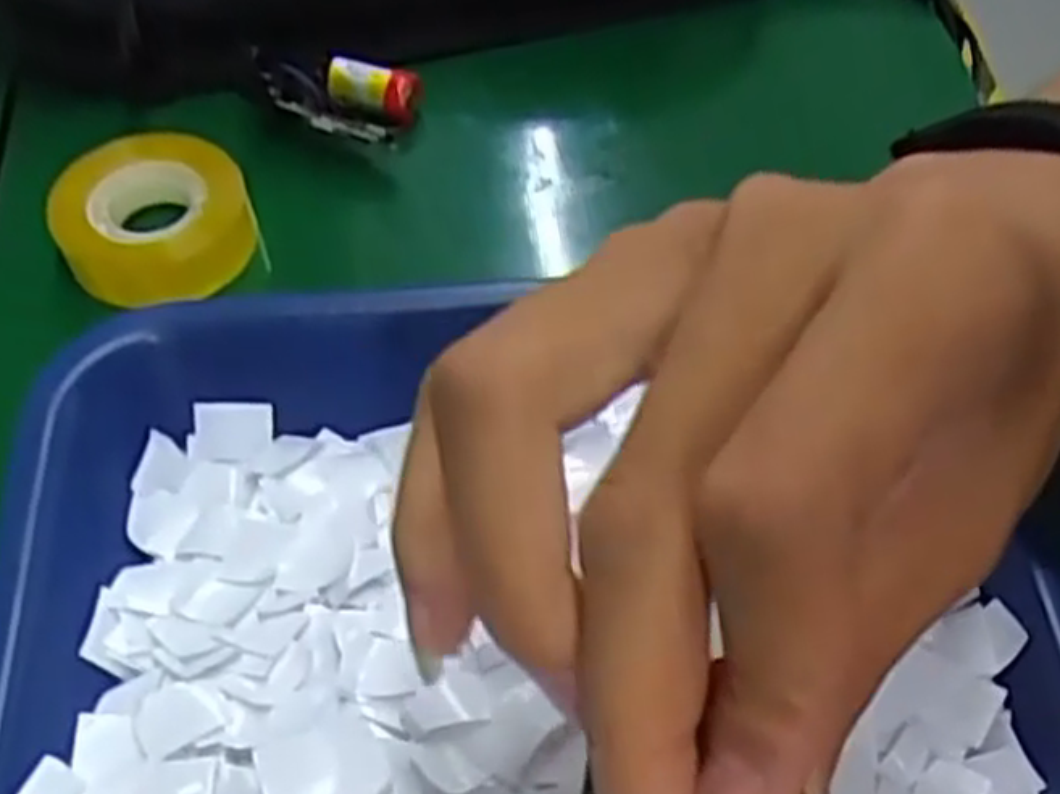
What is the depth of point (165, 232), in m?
0.34
